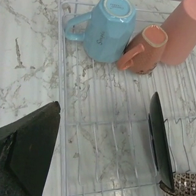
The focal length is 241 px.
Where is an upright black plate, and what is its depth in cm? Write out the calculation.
Position in the image: (157, 138)
Endpoints: (151, 98), (166, 186)
Apparent size = √((166 − 151)² + (186 − 98)²) = 89 px
Actual size ≈ 12.5 cm
Depth = focal length × actual size / apparent size = 241 × 12.5 / 89 = 33.8 cm
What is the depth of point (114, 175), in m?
0.400
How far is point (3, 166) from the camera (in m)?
0.083
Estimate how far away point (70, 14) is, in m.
0.489
